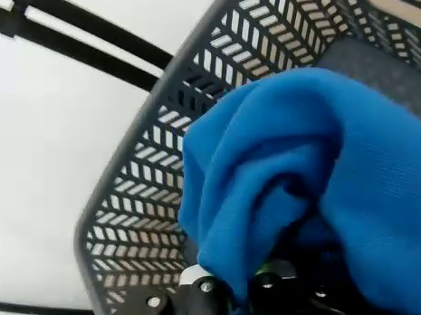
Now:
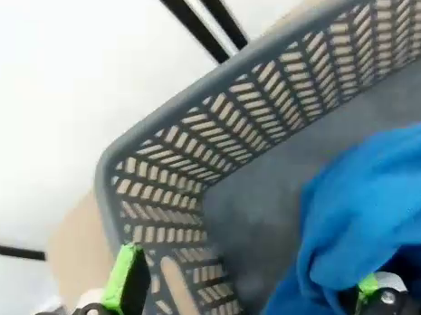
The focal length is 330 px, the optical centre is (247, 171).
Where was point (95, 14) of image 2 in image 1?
[106, 98]
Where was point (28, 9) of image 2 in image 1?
[45, 106]
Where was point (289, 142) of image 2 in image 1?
hidden
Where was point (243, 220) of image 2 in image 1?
hidden
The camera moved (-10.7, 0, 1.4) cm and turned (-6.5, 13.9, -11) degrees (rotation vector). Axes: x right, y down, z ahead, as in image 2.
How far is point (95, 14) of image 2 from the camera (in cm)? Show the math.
In image 1: (106, 98)
Lens distortion: too large to triangulate
Estimated depth ~ 46.8 cm
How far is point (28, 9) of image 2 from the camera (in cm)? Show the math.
In image 1: (45, 106)
Lens distortion: too large to triangulate
Estimated depth ~ 38.2 cm
